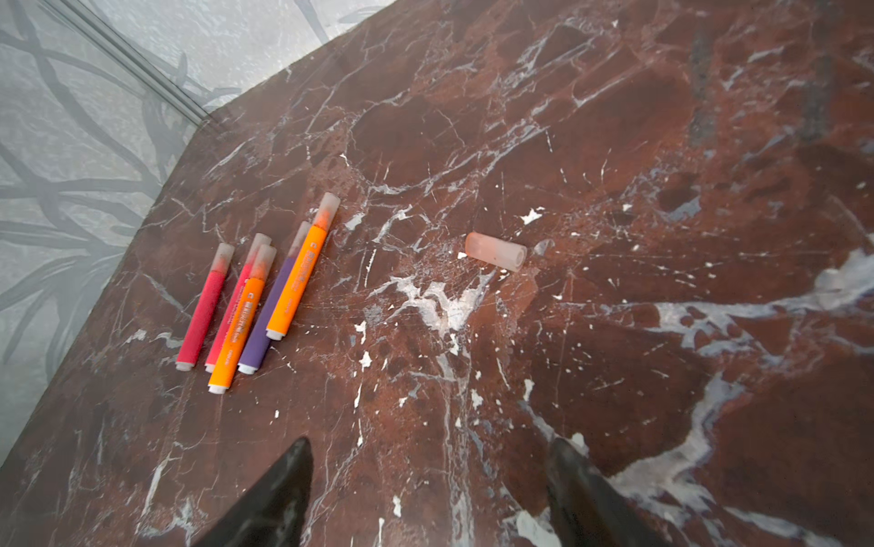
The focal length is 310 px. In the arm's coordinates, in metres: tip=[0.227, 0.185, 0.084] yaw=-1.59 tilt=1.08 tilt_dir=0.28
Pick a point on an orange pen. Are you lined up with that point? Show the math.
Orange pen: pixel (232, 348)
Going straight down, the gripper lands at: (496, 457)
Offset right in the image ~ -0.224 m
Offset up in the image ~ 0.084 m
Image right, in the arm's axes = (cos(yaw), sin(yaw)) = (cos(-1.59), sin(-1.59)) = (-0.019, -1.000)
Image up, in the arm's axes = (-sin(yaw), cos(yaw)) = (1.000, -0.019)
Move = offset right * image right + offset up * image up = -0.224 * (-0.019, -1.000) + 0.084 * (1.000, -0.019) = (0.088, 0.222) m
New position = tip + move = (0.227, 0.185) + (0.088, 0.222) = (0.315, 0.407) m
Distance to move = sqrt(0.088**2 + 0.222**2) = 0.239 m
Lined up (within 0.02 m)? 0.239 >= 0.02, so no
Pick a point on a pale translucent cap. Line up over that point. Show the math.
Pale translucent cap: pixel (490, 249)
Going straight down, the gripper lands at: (496, 457)
Offset right in the image ~ 0.013 m
Offset up in the image ~ 0.103 m
Image right, in the arm's axes = (cos(yaw), sin(yaw)) = (cos(-1.59), sin(-1.59)) = (-0.019, -1.000)
Image up, in the arm's axes = (-sin(yaw), cos(yaw)) = (1.000, -0.019)
Move = offset right * image right + offset up * image up = 0.013 * (-0.019, -1.000) + 0.103 * (1.000, -0.019) = (0.103, -0.015) m
New position = tip + move = (0.227, 0.185) + (0.103, -0.015) = (0.330, 0.170) m
Distance to move = sqrt(0.103**2 + (-0.015)**2) = 0.104 m
Lined up before moving (within 0.02 m)? 0.104 >= 0.02, so no
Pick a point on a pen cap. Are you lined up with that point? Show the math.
Pen cap: pixel (329, 203)
Going straight down, the gripper lands at: (496, 457)
Offset right in the image ~ -0.133 m
Offset up in the image ~ 0.200 m
Image right, in the arm's axes = (cos(yaw), sin(yaw)) = (cos(-1.59), sin(-1.59)) = (-0.019, -1.000)
Image up, in the arm's axes = (-sin(yaw), cos(yaw)) = (1.000, -0.019)
Move = offset right * image right + offset up * image up = -0.133 * (-0.019, -1.000) + 0.200 * (1.000, -0.019) = (0.203, 0.129) m
New position = tip + move = (0.227, 0.185) + (0.203, 0.129) = (0.430, 0.314) m
Distance to move = sqrt(0.203**2 + 0.129**2) = 0.241 m
Lined up (within 0.02 m)? 0.241 >= 0.02, so no
